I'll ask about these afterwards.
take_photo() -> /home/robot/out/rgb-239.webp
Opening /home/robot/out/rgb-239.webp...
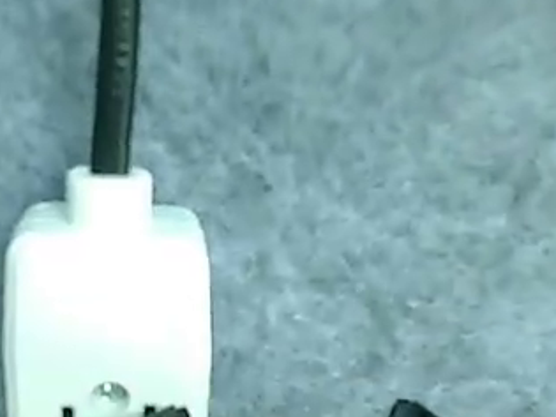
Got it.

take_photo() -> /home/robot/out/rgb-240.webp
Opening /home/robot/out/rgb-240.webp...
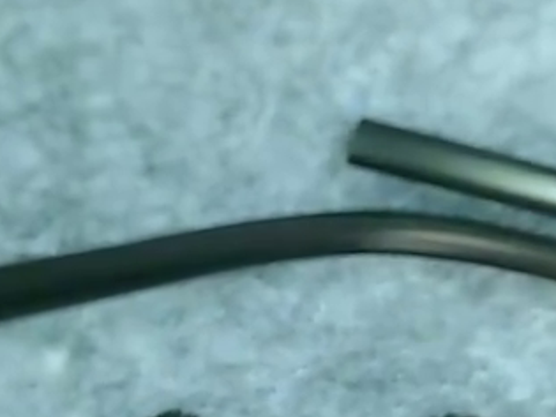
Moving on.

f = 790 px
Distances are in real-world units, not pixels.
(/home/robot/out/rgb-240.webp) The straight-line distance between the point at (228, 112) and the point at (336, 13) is 2.5 cm.
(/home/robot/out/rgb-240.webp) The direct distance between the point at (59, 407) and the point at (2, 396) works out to 1.2 cm.
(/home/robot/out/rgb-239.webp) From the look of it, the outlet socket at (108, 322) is 11.1 cm from the camera.
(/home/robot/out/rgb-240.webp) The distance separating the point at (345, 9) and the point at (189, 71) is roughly 2.8 cm.
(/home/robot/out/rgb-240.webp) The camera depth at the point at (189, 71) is 14.1 cm.
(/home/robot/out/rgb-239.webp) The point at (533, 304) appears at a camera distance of 13.0 cm.
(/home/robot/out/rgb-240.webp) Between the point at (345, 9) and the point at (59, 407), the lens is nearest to the point at (345, 9).
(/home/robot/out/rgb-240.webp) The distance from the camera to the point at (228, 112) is 14.4 cm.
